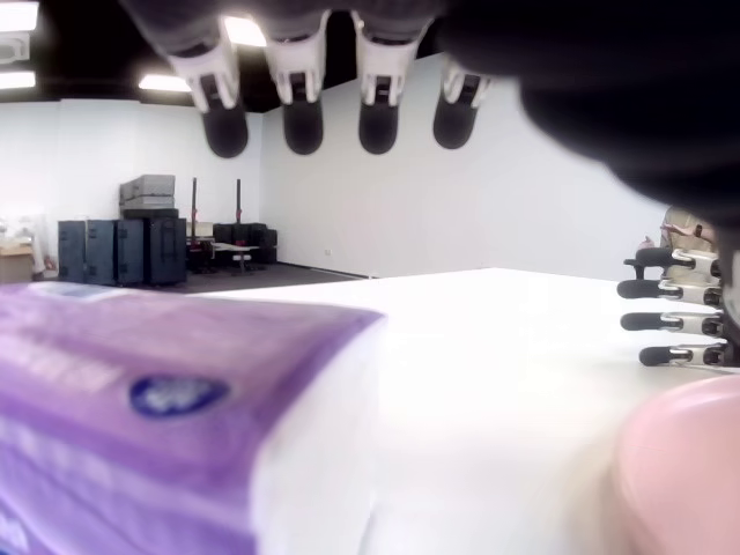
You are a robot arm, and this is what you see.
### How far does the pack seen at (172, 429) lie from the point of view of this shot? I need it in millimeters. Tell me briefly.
The depth is 47 mm.

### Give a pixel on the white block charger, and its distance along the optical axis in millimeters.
This photo doesn't show any white block charger.

